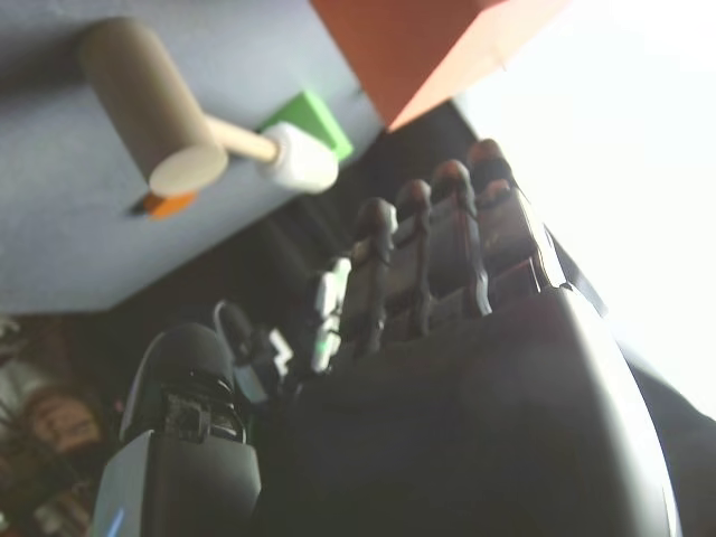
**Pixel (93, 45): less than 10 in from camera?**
yep

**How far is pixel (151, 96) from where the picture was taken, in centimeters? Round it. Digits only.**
16

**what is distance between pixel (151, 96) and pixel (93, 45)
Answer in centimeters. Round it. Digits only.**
4

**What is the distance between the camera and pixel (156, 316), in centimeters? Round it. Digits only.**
73

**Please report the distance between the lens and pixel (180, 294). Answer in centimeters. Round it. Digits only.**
74

